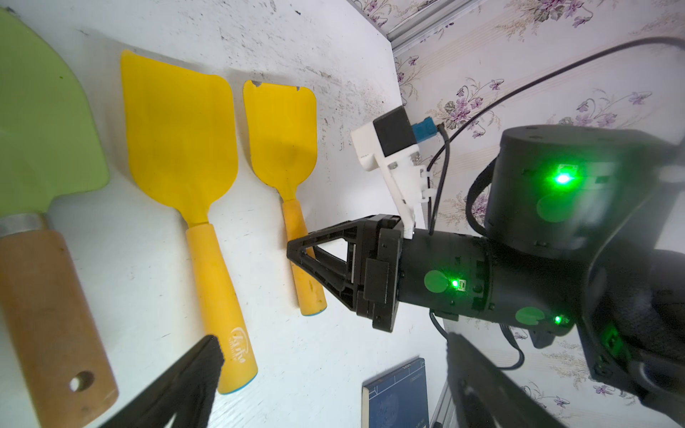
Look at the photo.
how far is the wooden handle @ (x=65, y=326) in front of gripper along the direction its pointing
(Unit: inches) Approximately 0.4 in.
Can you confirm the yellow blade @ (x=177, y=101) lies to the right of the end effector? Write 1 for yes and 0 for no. 0
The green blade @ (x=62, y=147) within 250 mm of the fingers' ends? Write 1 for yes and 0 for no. 1
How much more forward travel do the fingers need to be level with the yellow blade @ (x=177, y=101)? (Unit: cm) 10.8 cm forward.
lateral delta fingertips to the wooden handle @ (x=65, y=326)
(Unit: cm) My estimate is 11.8 cm to the left.
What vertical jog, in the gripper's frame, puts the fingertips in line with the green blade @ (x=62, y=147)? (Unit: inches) Move 2.3 in up.
